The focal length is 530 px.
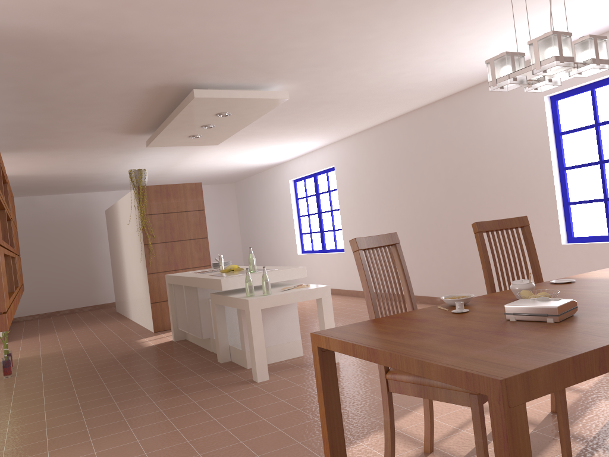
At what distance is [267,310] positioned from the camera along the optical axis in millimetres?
4663

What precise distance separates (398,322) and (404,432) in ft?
3.65

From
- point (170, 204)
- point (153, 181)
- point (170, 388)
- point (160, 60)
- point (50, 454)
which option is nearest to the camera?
point (50, 454)

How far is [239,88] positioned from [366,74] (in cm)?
118

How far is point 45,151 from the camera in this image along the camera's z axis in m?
6.60

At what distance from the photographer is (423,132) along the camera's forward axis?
6.63 meters

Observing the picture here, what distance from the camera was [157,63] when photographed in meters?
3.95

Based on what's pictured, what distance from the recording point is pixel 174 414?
139 inches

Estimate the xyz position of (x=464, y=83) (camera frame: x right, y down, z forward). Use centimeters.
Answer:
(171, -155, 566)

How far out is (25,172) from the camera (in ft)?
26.1

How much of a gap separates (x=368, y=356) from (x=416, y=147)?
5500 mm

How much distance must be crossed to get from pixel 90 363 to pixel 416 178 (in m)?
4.43

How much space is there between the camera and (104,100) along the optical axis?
473cm

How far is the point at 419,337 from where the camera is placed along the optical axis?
1.66m

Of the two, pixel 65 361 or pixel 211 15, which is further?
pixel 65 361

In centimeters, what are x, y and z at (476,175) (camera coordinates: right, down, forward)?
(193, -59, 593)

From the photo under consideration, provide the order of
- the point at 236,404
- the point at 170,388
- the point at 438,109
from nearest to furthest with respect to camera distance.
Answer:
the point at 236,404 < the point at 170,388 < the point at 438,109

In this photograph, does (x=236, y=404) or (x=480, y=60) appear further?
(x=480, y=60)

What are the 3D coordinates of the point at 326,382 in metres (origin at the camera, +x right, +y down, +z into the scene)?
(0.08, 0.56, 1.93)

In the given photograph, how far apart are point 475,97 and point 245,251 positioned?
7.80 meters

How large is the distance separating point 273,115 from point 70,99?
2.26 metres

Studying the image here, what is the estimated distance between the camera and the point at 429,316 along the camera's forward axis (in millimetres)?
2010

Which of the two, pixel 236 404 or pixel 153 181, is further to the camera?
pixel 153 181
